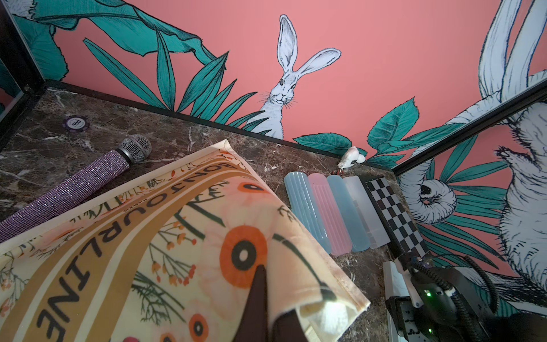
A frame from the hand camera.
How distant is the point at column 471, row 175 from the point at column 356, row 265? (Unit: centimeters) 53.2 cm
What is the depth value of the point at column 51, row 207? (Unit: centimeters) 29.0 cm
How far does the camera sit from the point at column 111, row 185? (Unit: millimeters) 364 mm
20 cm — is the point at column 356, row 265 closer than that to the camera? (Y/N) N
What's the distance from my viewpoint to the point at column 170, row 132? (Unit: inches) 18.5 in
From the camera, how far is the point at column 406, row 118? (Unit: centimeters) 63.8 cm
